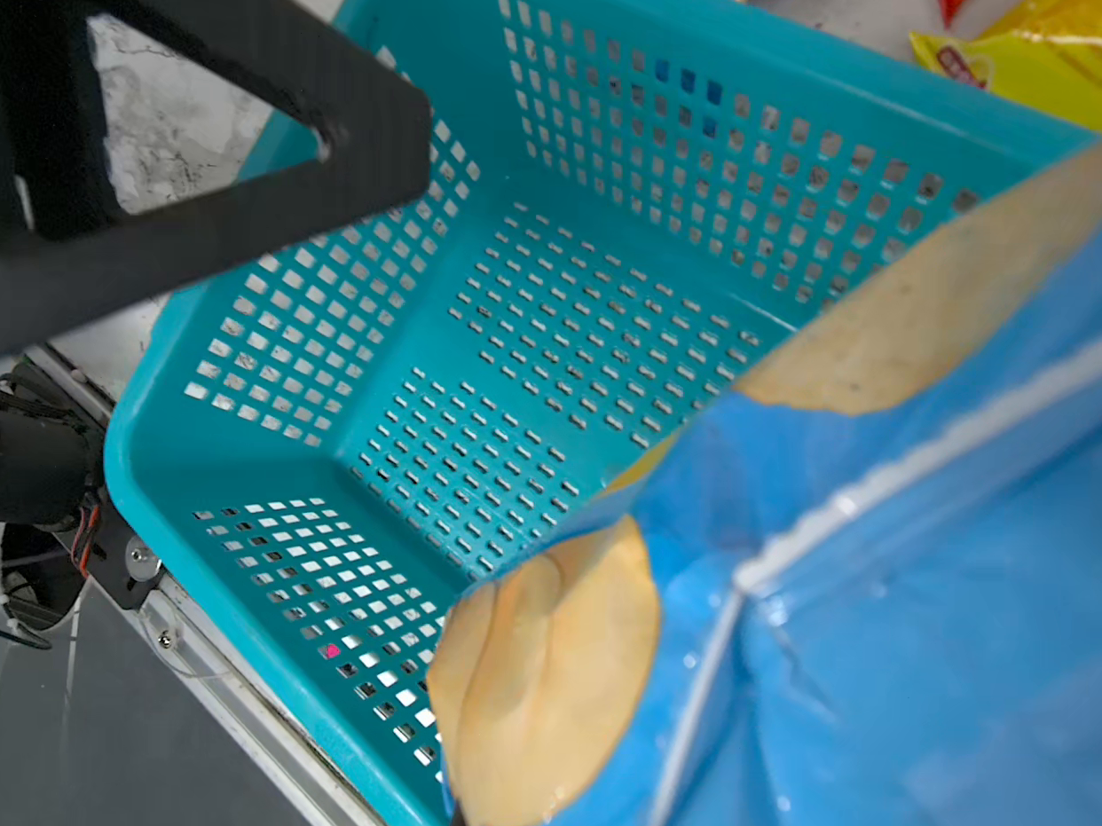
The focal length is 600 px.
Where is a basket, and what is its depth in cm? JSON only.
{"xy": [401, 389], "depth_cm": 32.7}
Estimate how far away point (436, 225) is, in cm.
30.9
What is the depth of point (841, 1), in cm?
27.8
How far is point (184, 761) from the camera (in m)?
0.349
